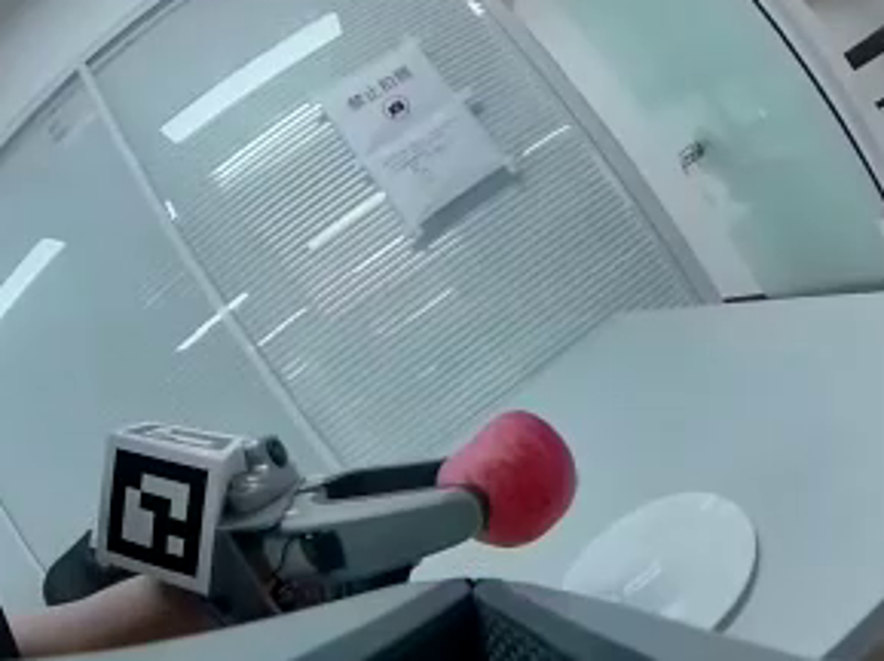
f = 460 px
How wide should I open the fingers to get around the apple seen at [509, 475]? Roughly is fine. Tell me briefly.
About 0.05 metres, judging by the image.
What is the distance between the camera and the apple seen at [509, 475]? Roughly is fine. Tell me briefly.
About 0.22 metres.
